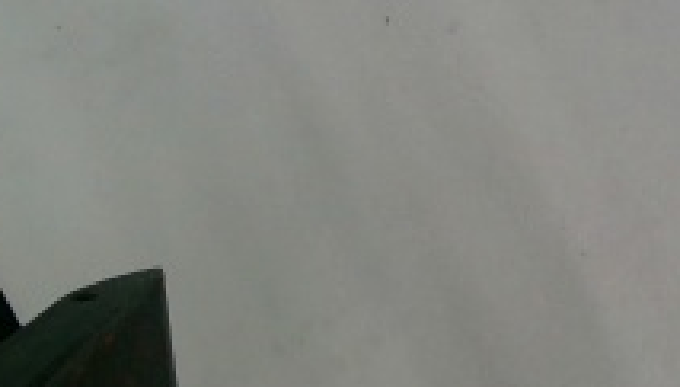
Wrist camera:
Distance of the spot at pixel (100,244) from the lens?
roughly 19.0 centimeters
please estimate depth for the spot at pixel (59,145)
roughly 19.1 centimeters
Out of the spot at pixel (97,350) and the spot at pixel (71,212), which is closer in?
the spot at pixel (97,350)
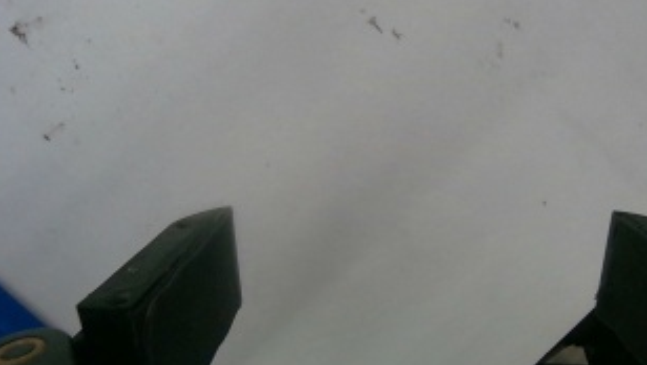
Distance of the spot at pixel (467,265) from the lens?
roughly 19.6 centimeters
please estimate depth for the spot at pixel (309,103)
roughly 19.4 centimeters
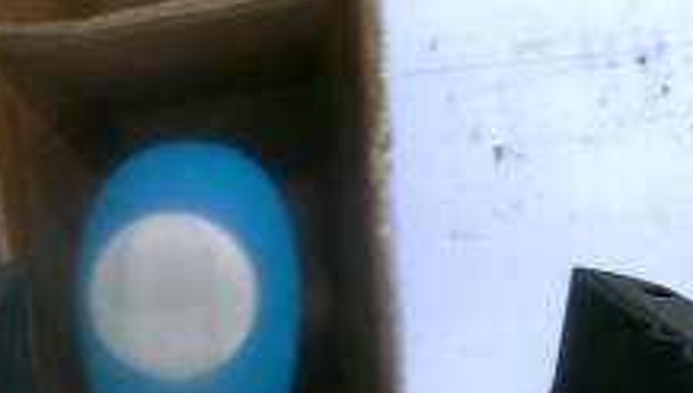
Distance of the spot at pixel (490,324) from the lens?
roughly 33.5 centimeters
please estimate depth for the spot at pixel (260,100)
roughly 31.0 centimeters
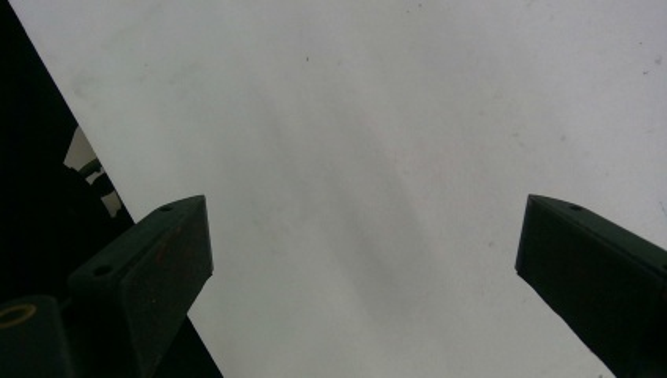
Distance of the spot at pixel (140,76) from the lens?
roughly 17.7 centimeters
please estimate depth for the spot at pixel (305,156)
roughly 17.8 centimeters
